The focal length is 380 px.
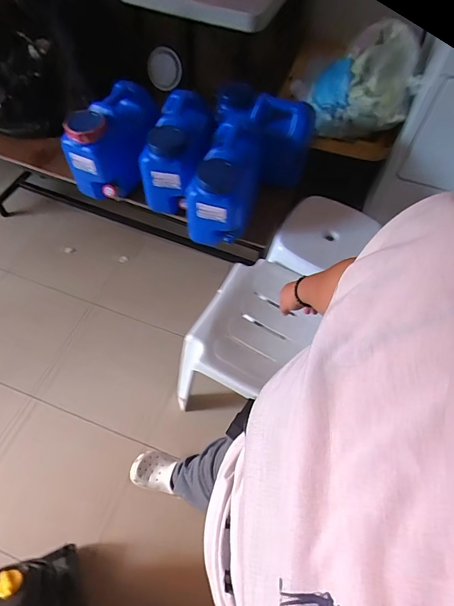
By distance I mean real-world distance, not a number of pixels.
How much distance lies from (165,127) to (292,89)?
957mm

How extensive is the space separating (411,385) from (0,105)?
155.9 centimetres

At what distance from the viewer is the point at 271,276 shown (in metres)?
1.08

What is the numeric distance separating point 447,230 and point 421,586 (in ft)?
0.64

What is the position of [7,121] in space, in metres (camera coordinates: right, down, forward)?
(-0.768, -0.633, 1.312)

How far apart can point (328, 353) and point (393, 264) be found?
77mm

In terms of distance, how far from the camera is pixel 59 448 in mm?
1191

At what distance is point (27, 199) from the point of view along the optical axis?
1666mm

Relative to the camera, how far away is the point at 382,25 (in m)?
1.40

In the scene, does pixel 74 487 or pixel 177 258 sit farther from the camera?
pixel 177 258

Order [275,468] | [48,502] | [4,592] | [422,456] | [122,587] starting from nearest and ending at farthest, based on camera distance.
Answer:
1. [422,456]
2. [275,468]
3. [4,592]
4. [122,587]
5. [48,502]

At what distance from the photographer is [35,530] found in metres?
1.10

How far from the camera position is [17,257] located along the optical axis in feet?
5.20

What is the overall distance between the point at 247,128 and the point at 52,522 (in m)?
1.30

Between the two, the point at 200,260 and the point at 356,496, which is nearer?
the point at 356,496

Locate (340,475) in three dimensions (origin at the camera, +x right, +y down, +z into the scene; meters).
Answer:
(0.068, 0.104, 0.227)

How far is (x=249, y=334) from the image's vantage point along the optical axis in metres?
1.00

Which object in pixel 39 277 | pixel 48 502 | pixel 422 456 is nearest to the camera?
pixel 422 456

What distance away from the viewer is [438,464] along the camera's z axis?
0.604 ft

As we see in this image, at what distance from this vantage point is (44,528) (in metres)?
1.10

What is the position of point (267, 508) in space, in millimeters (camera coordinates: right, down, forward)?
(29, 145, 266)

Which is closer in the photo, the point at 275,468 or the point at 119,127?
the point at 275,468

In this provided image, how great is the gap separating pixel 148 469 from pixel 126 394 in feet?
0.92
